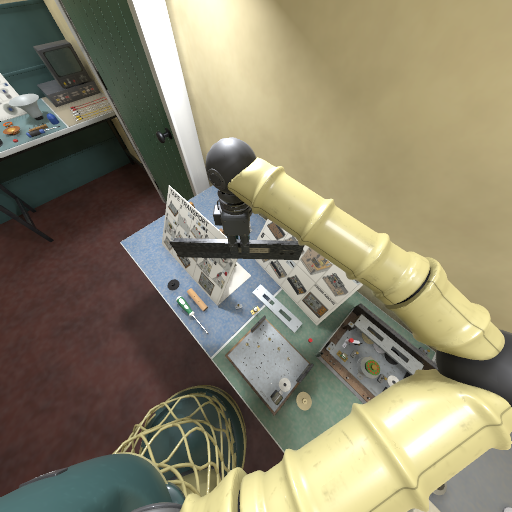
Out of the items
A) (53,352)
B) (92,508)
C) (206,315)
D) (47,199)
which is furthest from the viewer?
(47,199)

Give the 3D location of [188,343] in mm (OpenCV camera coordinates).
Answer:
(-494, 640, 1476)

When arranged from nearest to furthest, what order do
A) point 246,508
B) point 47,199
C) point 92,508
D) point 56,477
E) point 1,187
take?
point 246,508
point 92,508
point 56,477
point 1,187
point 47,199

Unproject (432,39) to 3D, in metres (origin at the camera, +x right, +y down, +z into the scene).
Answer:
(0.284, -0.349, 0.325)

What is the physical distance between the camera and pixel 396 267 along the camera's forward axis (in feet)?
0.88

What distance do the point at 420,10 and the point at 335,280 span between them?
60.1 centimetres

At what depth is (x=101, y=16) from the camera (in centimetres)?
80.3

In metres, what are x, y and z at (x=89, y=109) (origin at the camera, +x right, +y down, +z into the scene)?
(-1.317, -1.158, 1.597)

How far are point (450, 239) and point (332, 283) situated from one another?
1.067 feet

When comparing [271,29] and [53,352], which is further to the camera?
[53,352]

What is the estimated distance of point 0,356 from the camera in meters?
1.43

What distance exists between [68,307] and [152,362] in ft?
2.80

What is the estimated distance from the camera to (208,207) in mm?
1093

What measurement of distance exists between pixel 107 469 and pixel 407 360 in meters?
0.87

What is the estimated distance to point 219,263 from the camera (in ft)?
2.41

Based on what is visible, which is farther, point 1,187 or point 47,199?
point 47,199

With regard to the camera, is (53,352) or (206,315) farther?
(53,352)

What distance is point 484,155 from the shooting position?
14.25 inches

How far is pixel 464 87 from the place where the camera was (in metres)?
0.33

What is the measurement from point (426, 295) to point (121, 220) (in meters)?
2.42

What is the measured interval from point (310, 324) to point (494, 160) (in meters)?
0.65

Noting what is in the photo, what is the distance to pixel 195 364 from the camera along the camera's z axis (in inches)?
55.50

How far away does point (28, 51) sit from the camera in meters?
1.51
